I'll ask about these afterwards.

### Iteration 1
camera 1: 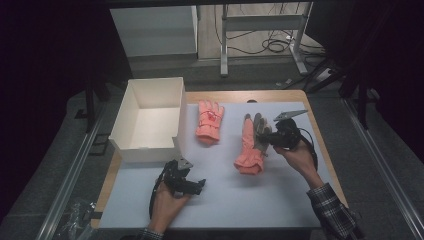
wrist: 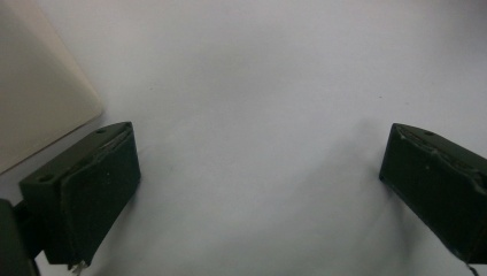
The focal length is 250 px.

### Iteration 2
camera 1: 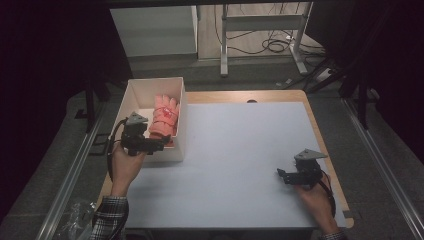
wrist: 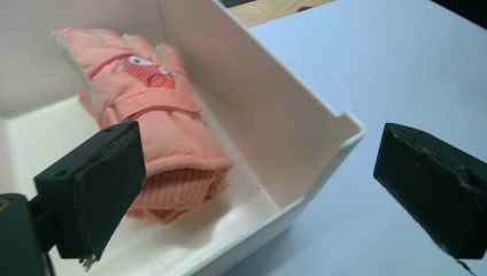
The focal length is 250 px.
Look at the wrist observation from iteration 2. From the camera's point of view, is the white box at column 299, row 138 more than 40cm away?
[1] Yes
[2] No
[2]
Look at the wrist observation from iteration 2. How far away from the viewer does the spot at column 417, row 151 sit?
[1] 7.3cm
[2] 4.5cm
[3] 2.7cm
[1]
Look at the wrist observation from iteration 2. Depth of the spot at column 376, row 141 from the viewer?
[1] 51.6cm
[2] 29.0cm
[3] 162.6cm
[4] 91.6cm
[2]
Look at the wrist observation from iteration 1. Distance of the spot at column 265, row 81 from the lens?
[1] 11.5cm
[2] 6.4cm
[1]
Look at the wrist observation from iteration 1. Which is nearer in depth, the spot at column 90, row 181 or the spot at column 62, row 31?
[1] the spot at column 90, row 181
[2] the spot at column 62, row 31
[1]
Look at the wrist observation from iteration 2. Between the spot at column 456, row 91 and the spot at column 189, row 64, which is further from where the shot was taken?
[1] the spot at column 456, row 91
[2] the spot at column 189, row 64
[1]
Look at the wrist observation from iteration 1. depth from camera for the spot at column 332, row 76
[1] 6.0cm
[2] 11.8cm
[2]
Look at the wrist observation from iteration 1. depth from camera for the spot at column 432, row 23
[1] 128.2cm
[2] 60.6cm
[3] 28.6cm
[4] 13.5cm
[4]
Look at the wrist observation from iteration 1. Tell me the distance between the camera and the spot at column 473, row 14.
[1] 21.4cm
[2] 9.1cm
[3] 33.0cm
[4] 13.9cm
[4]
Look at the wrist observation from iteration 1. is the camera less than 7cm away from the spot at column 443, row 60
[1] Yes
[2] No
[2]
